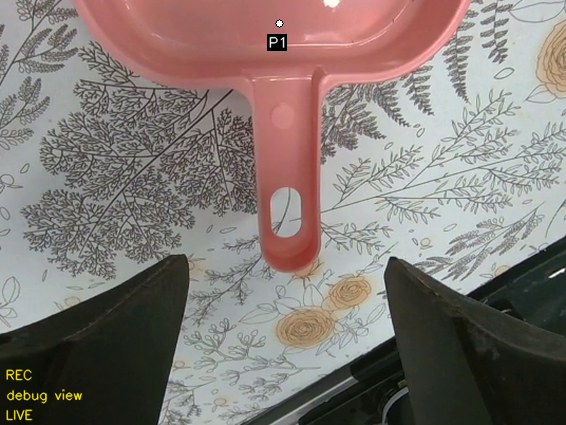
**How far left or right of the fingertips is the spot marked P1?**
4 millimetres to the left

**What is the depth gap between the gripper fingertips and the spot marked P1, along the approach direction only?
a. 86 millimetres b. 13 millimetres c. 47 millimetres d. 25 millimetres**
a

